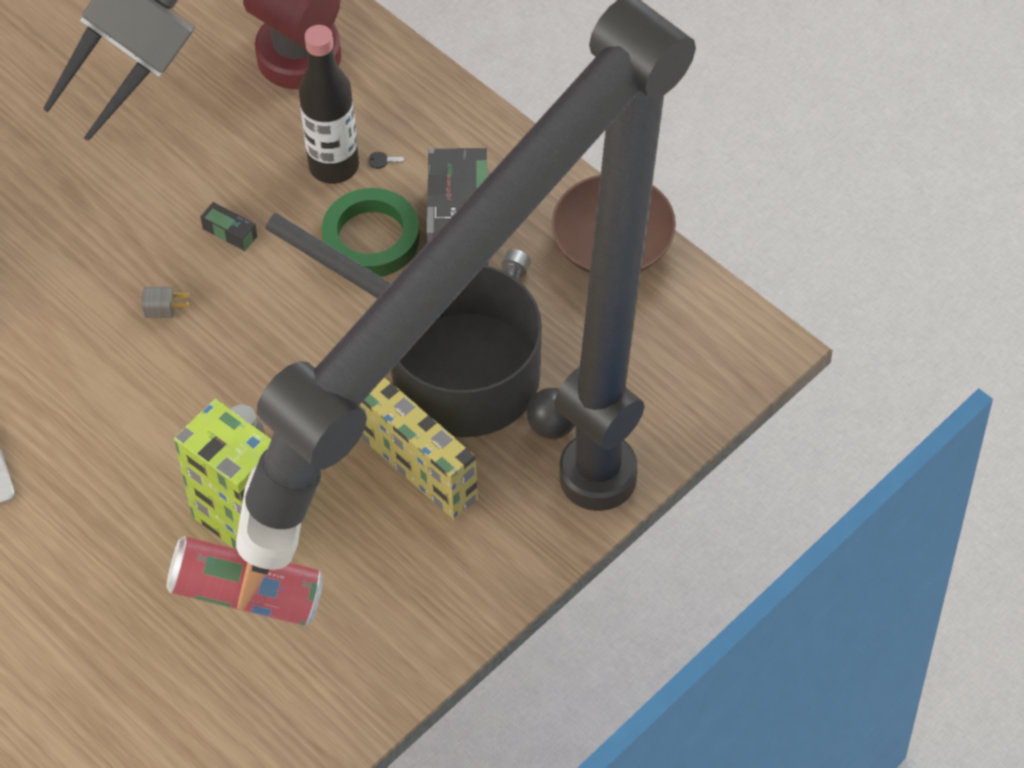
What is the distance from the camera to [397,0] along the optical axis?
14.248ft

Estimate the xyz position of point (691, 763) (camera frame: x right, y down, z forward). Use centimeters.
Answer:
(18.9, 40.0, 285.5)

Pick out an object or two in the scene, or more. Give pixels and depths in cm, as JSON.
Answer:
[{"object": "charger", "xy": [161, 302], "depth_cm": 304.2}, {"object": "bottle", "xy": [327, 112], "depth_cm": 305.4}]

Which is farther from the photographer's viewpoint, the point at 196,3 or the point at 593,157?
the point at 593,157

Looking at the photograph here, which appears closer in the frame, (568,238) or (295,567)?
(295,567)

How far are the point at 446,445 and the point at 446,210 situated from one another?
321 mm

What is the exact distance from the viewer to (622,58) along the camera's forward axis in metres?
2.35

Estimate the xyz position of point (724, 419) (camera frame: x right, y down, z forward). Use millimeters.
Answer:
(234, 39, 2979)

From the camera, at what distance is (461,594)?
9.406 feet

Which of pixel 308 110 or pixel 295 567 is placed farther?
pixel 308 110

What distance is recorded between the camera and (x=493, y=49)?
4284mm

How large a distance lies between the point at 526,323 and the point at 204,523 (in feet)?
1.38

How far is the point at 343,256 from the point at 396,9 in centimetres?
143.2

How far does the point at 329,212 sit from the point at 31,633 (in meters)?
0.61

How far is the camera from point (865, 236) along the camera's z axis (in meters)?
4.07

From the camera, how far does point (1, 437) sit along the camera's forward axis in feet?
9.79

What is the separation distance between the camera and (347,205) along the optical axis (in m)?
3.12

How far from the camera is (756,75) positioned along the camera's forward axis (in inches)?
167.16
